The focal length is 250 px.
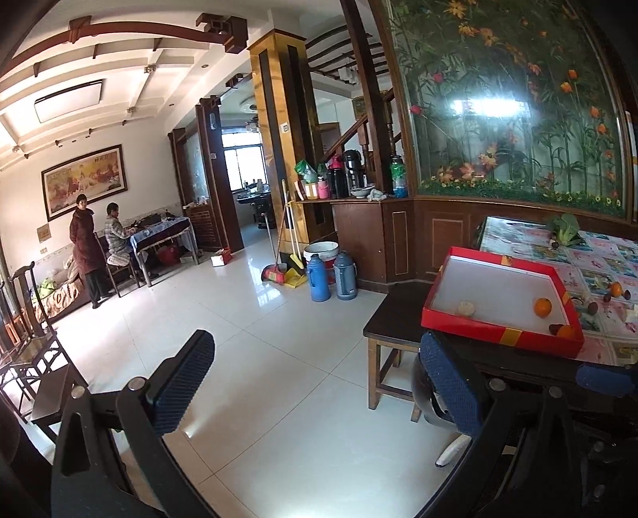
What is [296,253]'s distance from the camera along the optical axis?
7.592 feet

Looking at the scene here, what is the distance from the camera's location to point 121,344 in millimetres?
1548

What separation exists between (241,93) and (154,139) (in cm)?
192.3

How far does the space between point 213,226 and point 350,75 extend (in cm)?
326.7

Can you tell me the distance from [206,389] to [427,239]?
1740mm

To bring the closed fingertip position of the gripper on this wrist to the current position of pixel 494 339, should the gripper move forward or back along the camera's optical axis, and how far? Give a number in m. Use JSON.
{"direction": "forward", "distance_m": 0.114}

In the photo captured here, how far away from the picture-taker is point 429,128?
1.390 m

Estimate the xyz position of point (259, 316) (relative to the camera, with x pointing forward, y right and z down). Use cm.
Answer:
(182.2, -43.3, 40.8)

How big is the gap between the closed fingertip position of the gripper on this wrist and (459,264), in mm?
446

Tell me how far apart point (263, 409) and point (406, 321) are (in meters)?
0.787

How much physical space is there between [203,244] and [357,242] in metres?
3.006

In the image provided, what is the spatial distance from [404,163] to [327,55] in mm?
2910

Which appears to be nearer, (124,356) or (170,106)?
(124,356)

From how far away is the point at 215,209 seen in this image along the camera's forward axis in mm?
3396

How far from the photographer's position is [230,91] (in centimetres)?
257.7

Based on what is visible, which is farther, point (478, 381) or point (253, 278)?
point (253, 278)

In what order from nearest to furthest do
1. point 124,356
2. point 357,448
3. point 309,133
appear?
point 357,448 → point 124,356 → point 309,133

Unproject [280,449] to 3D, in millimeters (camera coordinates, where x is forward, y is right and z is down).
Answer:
(790, -145, 767)

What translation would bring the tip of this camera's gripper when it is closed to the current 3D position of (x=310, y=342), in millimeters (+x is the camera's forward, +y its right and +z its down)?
(1331, -38, 456)

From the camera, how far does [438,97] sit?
1.246 metres

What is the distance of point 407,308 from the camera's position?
825 mm

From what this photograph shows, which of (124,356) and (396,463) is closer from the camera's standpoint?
(396,463)

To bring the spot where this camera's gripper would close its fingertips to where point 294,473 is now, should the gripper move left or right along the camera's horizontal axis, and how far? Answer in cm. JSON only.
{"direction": "left", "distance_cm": 8.3}

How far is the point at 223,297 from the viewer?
2.214 metres

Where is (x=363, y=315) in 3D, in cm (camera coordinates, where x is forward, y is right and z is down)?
(165.0, 32.3, 36.5)

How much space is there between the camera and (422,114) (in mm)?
1374

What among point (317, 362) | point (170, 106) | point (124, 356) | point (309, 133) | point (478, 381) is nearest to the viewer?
point (478, 381)
